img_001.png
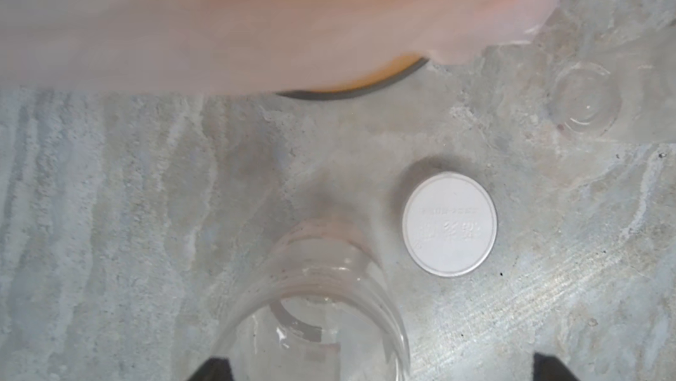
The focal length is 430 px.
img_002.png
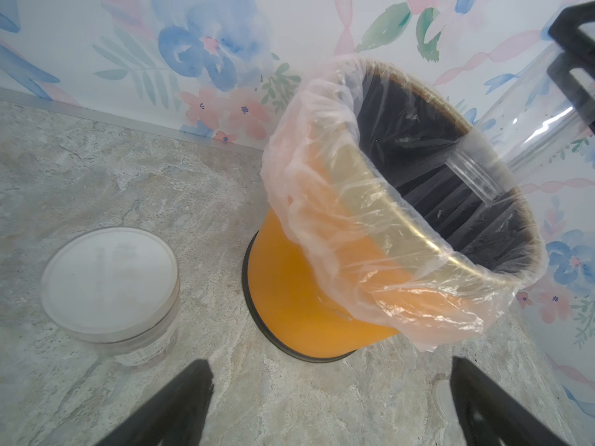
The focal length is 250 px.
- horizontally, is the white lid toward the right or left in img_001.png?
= right
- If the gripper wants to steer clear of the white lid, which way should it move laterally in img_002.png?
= right
